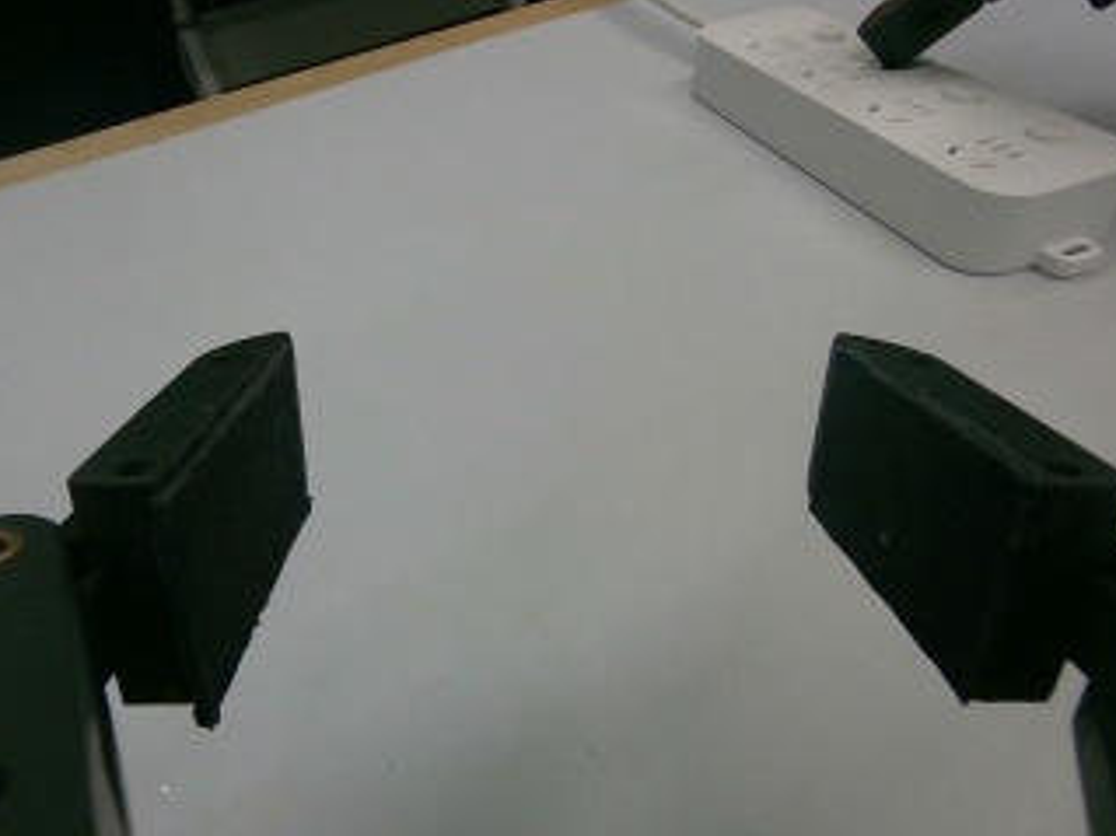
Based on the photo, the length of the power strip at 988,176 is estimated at 20 cm.
